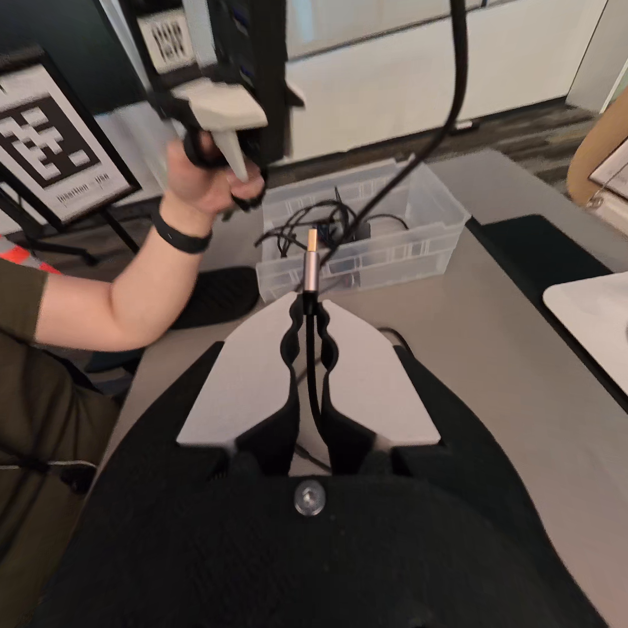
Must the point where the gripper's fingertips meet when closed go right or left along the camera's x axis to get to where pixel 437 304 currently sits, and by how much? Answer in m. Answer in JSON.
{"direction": "right", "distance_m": 0.178}

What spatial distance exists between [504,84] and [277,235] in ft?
10.408

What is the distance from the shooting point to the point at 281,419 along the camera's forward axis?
0.070 metres

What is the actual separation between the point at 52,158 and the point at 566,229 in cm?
109.0

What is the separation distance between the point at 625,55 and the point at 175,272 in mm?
3499

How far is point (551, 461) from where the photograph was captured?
0.795 ft

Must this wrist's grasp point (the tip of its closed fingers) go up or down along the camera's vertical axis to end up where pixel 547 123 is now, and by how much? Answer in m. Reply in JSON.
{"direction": "up", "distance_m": 1.611}

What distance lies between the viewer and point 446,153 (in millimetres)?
2229

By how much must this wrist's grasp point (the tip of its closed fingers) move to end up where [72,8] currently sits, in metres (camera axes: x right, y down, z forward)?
(-0.790, -0.995, 0.718)

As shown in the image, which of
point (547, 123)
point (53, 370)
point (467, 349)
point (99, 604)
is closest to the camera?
point (99, 604)

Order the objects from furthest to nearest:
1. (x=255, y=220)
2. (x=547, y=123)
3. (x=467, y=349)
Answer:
(x=547, y=123) → (x=255, y=220) → (x=467, y=349)

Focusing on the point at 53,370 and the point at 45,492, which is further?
the point at 53,370

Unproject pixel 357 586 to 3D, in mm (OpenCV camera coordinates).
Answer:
(7, 41, 40)

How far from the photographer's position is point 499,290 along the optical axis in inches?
14.61

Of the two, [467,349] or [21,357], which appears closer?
[467,349]

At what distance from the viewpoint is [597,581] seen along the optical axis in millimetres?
193

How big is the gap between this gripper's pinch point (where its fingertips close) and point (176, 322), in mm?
373

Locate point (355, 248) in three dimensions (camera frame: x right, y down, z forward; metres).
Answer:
(0.054, -0.085, 0.343)

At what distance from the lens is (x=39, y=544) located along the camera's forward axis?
0.319 m

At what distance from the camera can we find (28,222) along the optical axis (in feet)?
4.812

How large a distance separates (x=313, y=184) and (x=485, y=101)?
3001 mm

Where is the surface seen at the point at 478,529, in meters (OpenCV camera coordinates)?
(0.029, 0.038, 0.046)

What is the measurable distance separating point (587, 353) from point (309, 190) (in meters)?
0.458

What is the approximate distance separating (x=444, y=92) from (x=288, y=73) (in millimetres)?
1365

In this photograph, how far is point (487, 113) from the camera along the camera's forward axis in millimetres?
2472

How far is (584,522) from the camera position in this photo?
0.701ft

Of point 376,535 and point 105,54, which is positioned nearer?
point 376,535
